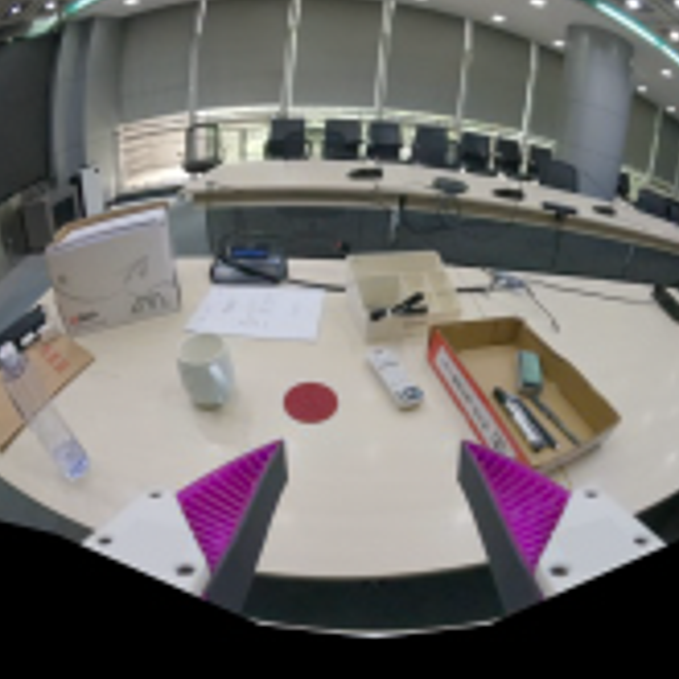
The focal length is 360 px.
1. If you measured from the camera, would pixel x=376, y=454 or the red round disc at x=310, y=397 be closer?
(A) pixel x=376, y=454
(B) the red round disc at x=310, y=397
A
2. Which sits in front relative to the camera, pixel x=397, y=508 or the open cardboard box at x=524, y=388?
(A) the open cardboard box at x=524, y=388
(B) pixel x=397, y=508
B
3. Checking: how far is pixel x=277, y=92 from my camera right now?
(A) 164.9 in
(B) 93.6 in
A
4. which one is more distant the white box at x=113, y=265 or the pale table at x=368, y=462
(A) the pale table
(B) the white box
B
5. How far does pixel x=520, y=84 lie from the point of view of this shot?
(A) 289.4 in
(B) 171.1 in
B
